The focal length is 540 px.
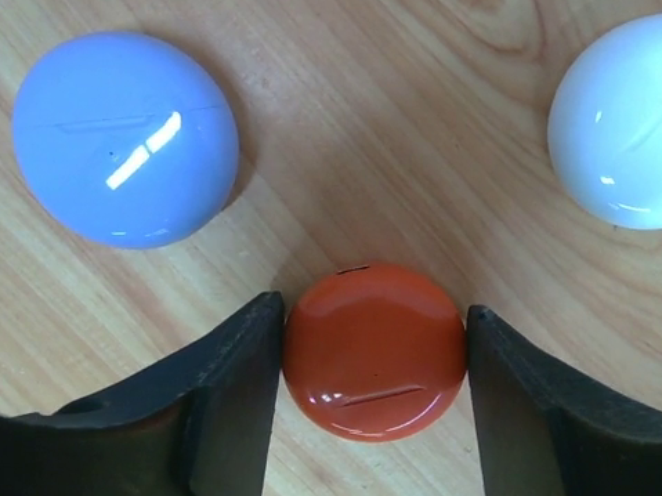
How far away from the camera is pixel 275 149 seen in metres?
0.140

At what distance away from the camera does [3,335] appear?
162 millimetres

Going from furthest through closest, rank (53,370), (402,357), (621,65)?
(53,370)
(402,357)
(621,65)

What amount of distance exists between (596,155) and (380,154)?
2.05 inches

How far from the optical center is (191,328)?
6.23 inches

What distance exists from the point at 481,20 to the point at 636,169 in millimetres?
51

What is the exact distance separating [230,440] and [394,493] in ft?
0.310

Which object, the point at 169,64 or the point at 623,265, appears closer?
the point at 169,64

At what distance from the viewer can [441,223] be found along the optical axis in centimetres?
14.4

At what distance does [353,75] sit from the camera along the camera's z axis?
0.133 m

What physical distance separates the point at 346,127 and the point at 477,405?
0.076 m

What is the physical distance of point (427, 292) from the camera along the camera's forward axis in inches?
5.42

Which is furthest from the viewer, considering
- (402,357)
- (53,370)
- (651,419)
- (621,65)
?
(53,370)

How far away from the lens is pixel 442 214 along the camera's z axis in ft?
0.469

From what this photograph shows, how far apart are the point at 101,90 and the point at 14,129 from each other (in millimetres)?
22

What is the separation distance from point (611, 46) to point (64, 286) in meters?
0.153

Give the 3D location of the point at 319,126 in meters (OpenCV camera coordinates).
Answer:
(-0.003, -0.031, 0.138)

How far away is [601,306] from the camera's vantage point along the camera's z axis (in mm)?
149

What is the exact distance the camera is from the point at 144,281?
0.506ft

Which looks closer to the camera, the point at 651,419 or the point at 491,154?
the point at 651,419

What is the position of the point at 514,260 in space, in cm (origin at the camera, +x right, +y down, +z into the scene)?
(5.1, 0.3, 14.6)

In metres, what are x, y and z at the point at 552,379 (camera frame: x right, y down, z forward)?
(0.037, 0.022, 0.088)

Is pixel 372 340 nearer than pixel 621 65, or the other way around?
pixel 621 65
